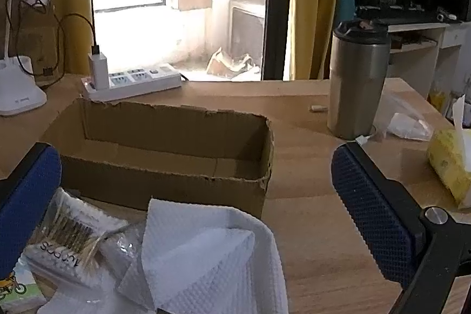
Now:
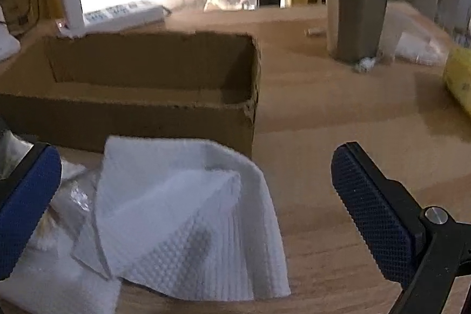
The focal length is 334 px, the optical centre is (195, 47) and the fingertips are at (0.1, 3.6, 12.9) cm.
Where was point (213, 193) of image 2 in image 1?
[234, 247]
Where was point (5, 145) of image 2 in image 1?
[58, 199]
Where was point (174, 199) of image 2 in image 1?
[203, 251]
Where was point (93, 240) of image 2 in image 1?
[137, 280]
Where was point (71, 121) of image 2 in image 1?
[111, 182]
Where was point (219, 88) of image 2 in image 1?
[233, 159]
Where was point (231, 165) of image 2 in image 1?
[247, 226]
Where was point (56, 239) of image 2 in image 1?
[100, 278]
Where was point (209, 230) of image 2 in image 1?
[230, 275]
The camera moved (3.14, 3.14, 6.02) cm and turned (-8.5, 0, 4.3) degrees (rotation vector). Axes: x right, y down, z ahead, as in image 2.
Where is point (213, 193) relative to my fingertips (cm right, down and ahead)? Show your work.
Match in image 1: (234, 247)
Lens distortion: too large to triangulate
Depth by eye ≈ 19.9 cm
Right of the camera ≈ 1.2 cm
Down from the camera ≈ 9.3 cm
From the fingertips = (right, down, depth) - fingertips = (1.2, 9.3, 19.9) - (0.1, 3.6, 12.9) = (1.1, 5.7, 7.0) cm
If I closed now, would that point be between the fingertips? no
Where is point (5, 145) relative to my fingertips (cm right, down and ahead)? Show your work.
Match in image 1: (58, 199)
Lens distortion: too large to triangulate
Depth by eye ≈ 21.9 cm
Right of the camera ≈ -14.6 cm
Down from the camera ≈ 7.6 cm
From the fingertips = (right, down, depth) - fingertips = (-14.6, 7.6, 21.9) - (0.1, 3.6, 12.9) = (-14.7, 4.0, 9.0) cm
If I closed now, would that point be between the fingertips? no
